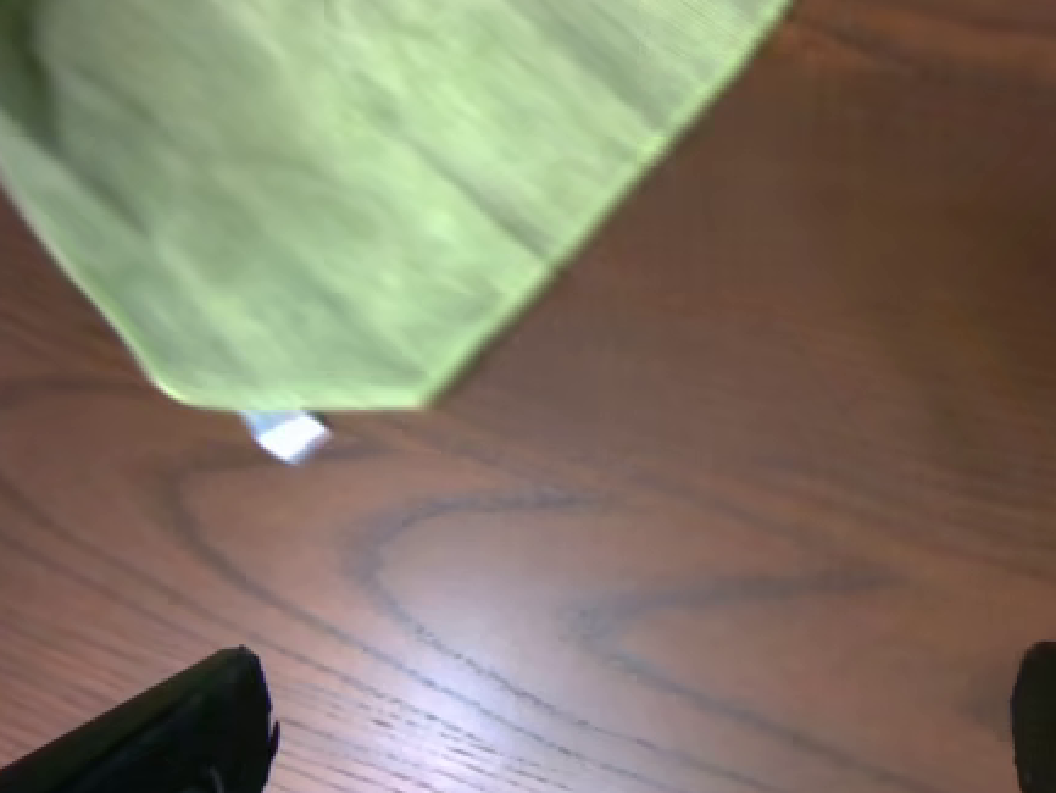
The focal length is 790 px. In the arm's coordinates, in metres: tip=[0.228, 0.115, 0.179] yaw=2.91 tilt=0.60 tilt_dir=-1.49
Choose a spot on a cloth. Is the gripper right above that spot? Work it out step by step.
Cloth: pixel (313, 162)
Going straight down, the gripper lands at: (738, 588)
Error right in the image ≈ -0.175 m
Error up in the image ≈ 0.171 m
Image right, in the arm's axes = (cos(yaw), sin(yaw)) = (cos(2.91), sin(2.91)) = (-0.973, 0.230)
Image up, in the arm's axes = (-sin(yaw), cos(yaw)) = (-0.230, -0.973)
Move = error right · image right + error up · image up = -0.175 · (-0.973, 0.230) + 0.171 · (-0.230, -0.973) = (0.131, -0.207) m
New position = tip + move = (0.228, 0.115) + (0.131, -0.207) = (0.359, -0.092) m
Length of the move = √(0.131² + (-0.207)²) = 0.245 m
Lined up (within 0.02 m)? 0.245 ≥ 0.02, so no
